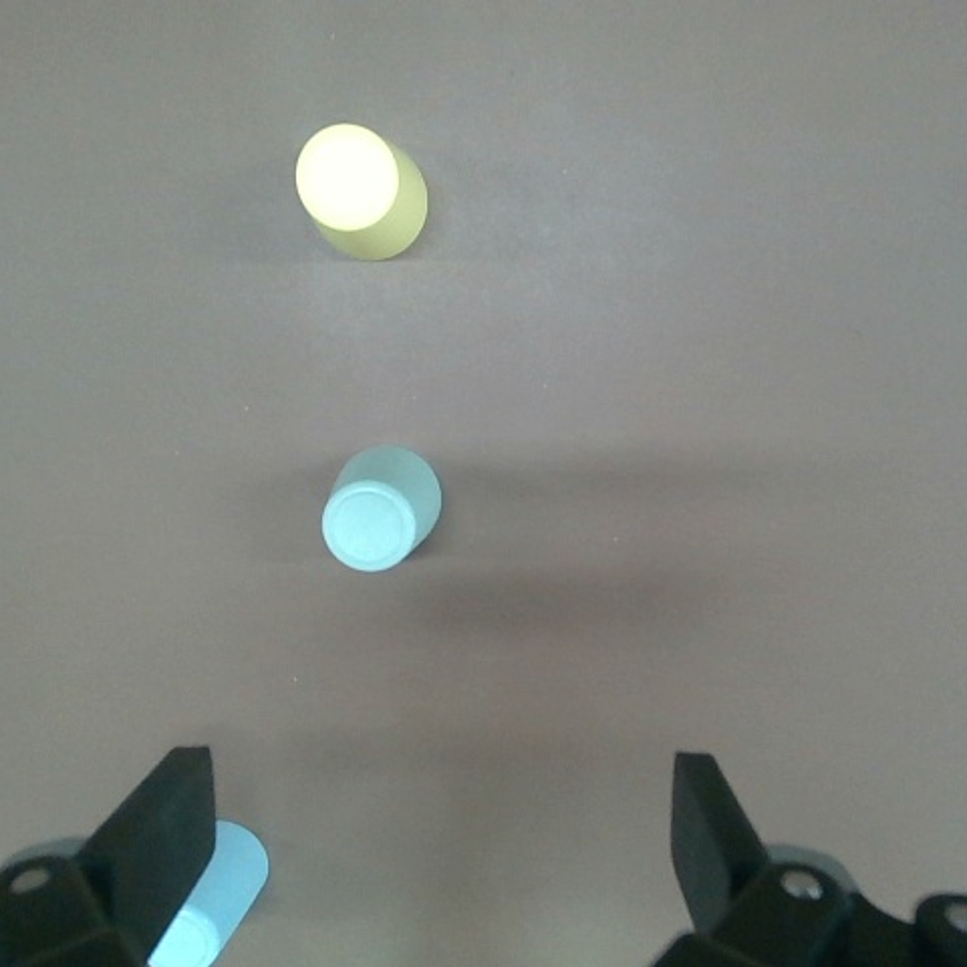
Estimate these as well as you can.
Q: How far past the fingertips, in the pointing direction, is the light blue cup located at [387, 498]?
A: ~30.2 centimeters
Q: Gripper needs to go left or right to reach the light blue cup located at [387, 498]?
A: left
